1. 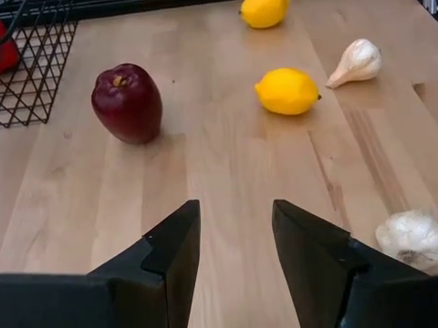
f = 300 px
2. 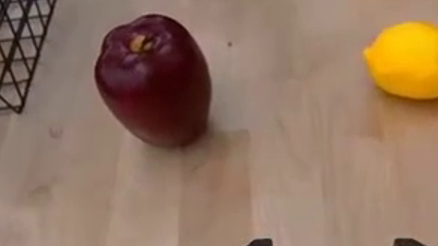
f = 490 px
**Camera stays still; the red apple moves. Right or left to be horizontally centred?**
right

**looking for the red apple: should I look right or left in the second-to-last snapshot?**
left

